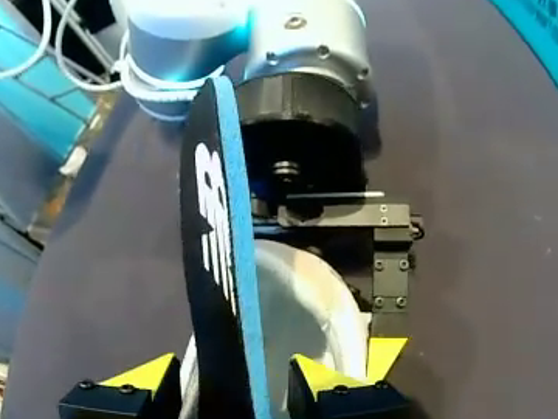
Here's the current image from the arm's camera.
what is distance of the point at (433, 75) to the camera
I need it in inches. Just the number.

11.9

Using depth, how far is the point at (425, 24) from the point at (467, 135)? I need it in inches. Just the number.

8.4

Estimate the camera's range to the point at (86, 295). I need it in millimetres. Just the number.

286

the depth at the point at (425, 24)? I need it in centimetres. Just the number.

35.7

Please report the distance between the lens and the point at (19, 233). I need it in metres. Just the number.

0.646

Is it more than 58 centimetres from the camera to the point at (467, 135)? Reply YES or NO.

NO

